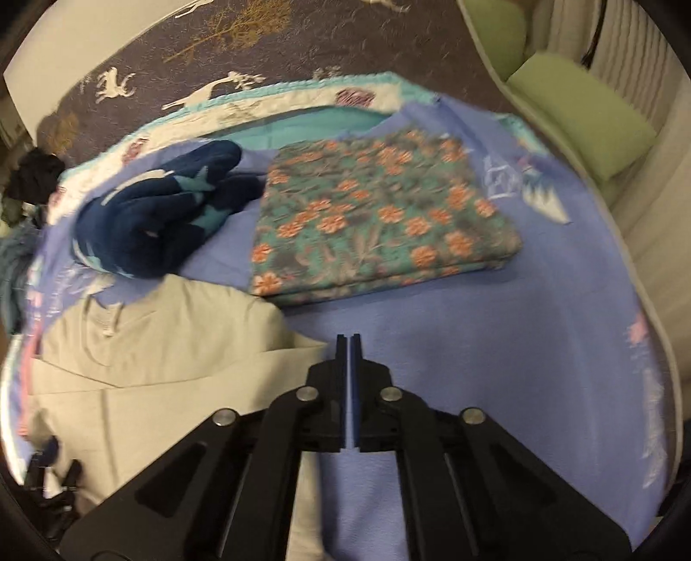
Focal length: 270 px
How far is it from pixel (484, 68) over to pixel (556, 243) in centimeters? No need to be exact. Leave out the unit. 70
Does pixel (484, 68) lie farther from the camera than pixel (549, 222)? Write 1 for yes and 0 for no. 1
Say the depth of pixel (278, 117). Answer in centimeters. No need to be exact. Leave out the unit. 47
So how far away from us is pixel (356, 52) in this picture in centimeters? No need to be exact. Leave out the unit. 54
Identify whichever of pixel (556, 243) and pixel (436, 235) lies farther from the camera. pixel (556, 243)
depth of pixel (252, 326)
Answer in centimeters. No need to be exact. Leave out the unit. 16
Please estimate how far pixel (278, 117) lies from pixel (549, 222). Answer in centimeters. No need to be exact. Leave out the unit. 51
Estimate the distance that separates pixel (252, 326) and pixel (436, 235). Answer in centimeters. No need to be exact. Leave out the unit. 14
